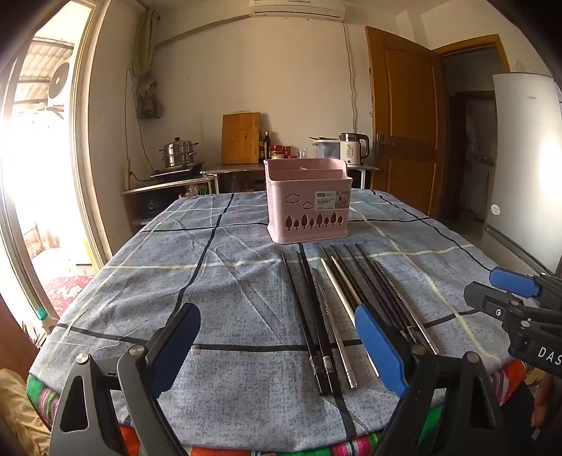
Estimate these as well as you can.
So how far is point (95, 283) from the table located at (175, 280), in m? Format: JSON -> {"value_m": 0.163}
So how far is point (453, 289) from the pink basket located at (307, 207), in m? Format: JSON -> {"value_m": 0.270}
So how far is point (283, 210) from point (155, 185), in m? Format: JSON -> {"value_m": 1.274}
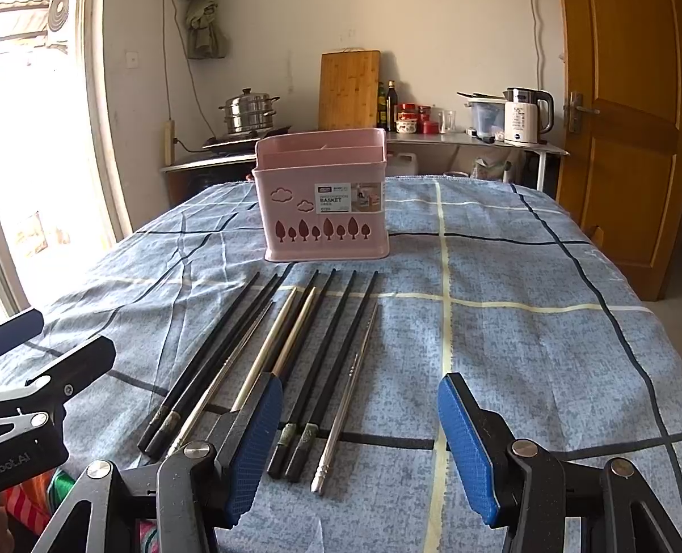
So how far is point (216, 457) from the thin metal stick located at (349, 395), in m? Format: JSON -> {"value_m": 0.154}
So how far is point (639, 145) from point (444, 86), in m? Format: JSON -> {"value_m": 0.996}
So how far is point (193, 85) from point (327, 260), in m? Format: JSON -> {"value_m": 1.787}
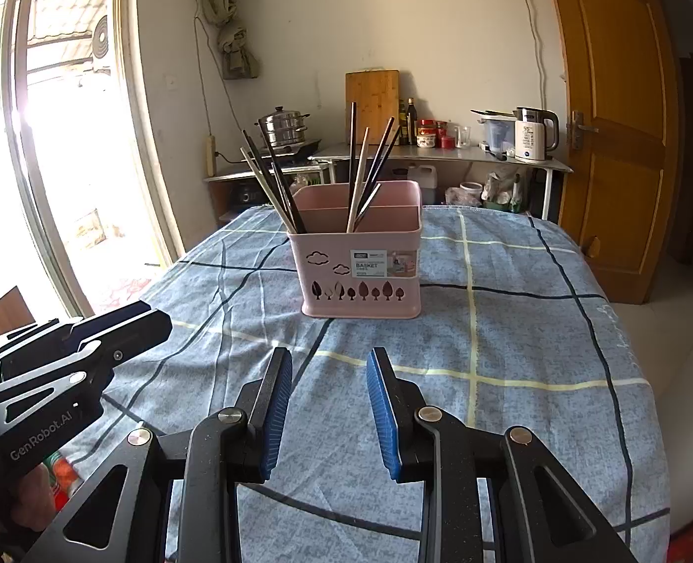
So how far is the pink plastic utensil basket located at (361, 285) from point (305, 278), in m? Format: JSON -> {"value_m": 0.066}
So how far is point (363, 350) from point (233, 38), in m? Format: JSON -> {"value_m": 1.954}
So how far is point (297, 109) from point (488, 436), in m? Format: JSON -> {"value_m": 1.951}
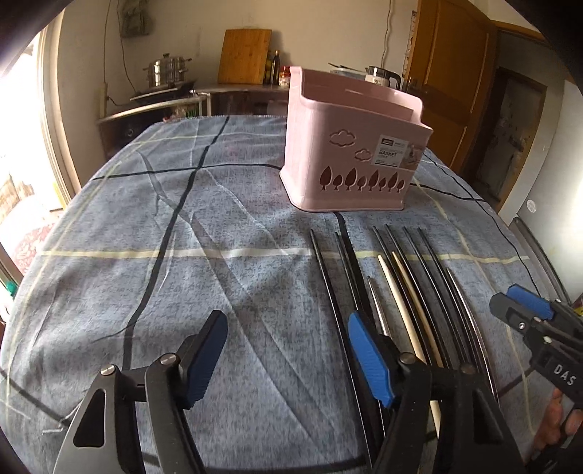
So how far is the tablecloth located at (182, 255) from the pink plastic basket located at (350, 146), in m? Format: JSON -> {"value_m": 0.173}
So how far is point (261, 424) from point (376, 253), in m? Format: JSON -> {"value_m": 0.161}
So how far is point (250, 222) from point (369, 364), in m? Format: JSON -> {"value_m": 0.156}
